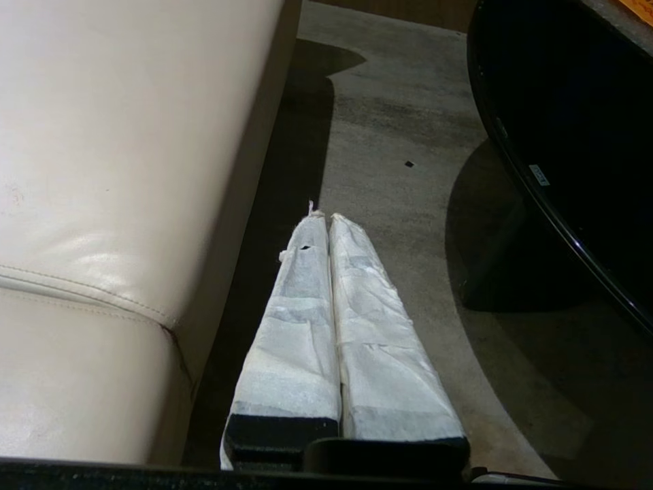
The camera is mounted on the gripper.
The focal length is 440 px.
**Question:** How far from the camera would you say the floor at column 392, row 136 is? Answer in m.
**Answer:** 1.087 m

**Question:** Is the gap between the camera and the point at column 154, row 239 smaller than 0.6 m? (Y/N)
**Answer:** Y

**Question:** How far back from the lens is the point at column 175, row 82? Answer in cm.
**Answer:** 41.6 cm

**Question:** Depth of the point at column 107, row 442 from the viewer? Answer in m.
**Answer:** 0.253 m

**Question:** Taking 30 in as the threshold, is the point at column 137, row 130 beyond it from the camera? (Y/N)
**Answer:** N

